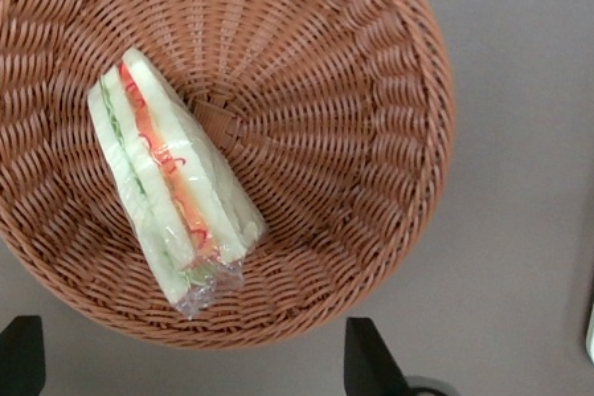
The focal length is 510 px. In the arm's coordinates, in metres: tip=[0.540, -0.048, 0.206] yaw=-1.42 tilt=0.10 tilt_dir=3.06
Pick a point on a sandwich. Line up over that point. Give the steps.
Sandwich: at (166, 174)
Spot straight below the gripper: (215, 217)
Gap right in the picture ≈ -0.027 m
Gap up in the picture ≈ 0.015 m
Picture right, in the arm's axes = (cos(yaw), sin(yaw)) = (cos(-1.42), sin(-1.42)) = (0.150, -0.989)
Picture up, in the arm's axes = (-sin(yaw), cos(yaw)) = (0.989, 0.150)
Move = gap right × picture right + gap up × picture up = -0.027 × (0.150, -0.989) + 0.015 × (0.989, 0.150) = (0.011, 0.029) m
New position = tip + move = (0.540, -0.048) + (0.011, 0.029) = (0.551, -0.019) m
Length of the move = √(0.011² + 0.029²) = 0.031 m
Lined up already (within 0.02 m)? 0.031 ≥ 0.02, so no
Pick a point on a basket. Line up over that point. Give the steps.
Basket: at (365, 88)
Spot straight below the gripper: (215, 217)
Gap right in the picture ≈ 0.095 m
Gap up in the picture ≈ 0.050 m
Picture right, in the arm's axes = (cos(yaw), sin(yaw)) = (cos(-1.42), sin(-1.42)) = (0.150, -0.989)
Picture up, in the arm's axes = (-sin(yaw), cos(yaw)) = (0.989, 0.150)
Move = gap right × picture right + gap up × picture up = 0.095 × (0.150, -0.989) + 0.050 × (0.989, 0.150) = (0.064, -0.086) m
New position = tip + move = (0.540, -0.048) + (0.064, -0.086) = (0.604, -0.134) m
Length of the move = √(0.064² + (-0.086)²) = 0.107 m
Lined up already (within 0.02 m)? 0.107 ≥ 0.02, so no
